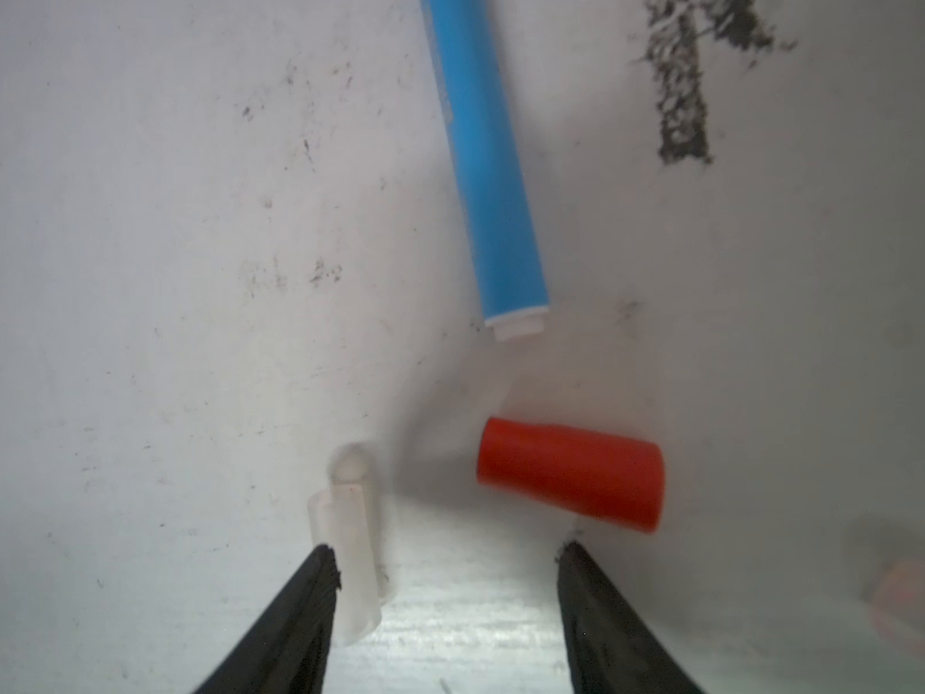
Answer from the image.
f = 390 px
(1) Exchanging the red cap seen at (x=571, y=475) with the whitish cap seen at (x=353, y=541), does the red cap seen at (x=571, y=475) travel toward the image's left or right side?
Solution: Left
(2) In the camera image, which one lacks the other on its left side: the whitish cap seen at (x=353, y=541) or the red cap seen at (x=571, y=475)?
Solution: The whitish cap
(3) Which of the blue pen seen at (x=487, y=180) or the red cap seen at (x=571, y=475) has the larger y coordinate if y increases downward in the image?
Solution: The red cap
